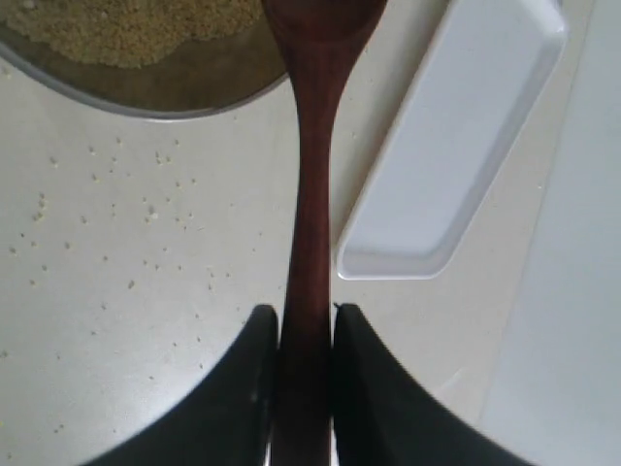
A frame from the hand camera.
Q1. Depth reading at the spot at [192, 414] in inches? Just the number.
A1. 2.8

Q2. Any idea how far the spot at [399, 219] is from the spot at [192, 414] in inches? Just the number.
A2. 13.7

Q3. How far is it from the spot at [438, 162] over to the spot at [237, 259] in inches? Just the number.
A3. 7.9

Q4. Estimate how far from the lens the spot at [399, 219] is. Report lengths in inches. Just the number.
A4. 15.9

Q5. Which sits in front relative to the camera, the spot at [357, 332] or the spot at [237, 259]?
A5. spot at [357, 332]

